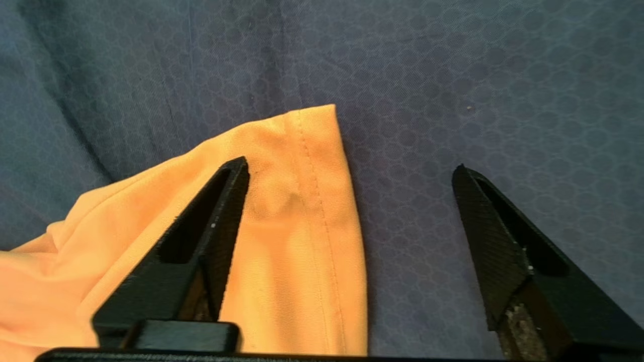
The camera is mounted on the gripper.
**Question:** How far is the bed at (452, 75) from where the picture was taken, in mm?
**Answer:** 127 millimetres

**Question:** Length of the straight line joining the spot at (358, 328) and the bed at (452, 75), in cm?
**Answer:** 11.6 centimetres

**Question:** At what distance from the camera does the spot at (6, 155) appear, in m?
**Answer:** 0.200 metres

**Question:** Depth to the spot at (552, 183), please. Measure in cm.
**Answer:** 12.4 centimetres

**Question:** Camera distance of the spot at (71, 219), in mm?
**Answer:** 170 millimetres

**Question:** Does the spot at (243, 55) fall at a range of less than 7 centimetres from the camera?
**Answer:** no

